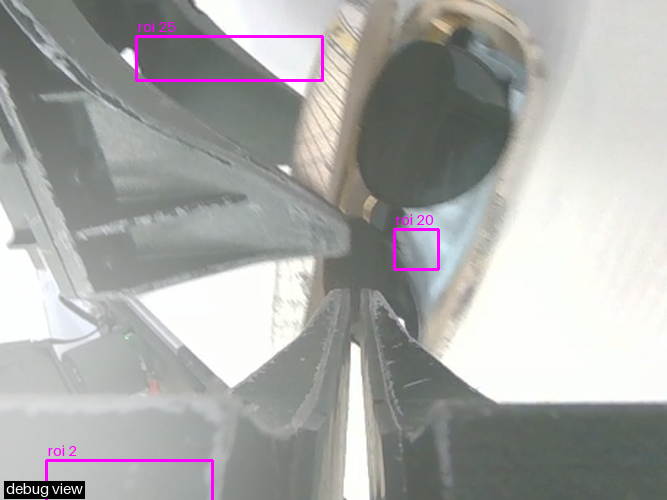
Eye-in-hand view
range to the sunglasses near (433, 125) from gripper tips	6.7 cm
